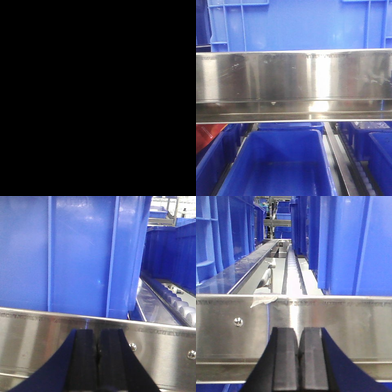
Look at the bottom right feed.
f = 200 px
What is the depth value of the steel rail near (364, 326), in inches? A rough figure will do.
I'd say 8 inches.
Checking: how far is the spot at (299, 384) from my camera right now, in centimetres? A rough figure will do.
The depth is 8 centimetres.
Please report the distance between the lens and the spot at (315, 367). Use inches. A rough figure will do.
That's 3 inches.
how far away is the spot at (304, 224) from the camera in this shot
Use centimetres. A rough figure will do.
Estimated at 49 centimetres.
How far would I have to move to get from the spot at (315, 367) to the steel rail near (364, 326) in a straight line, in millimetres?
Just about 145 millimetres.
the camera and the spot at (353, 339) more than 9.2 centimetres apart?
yes
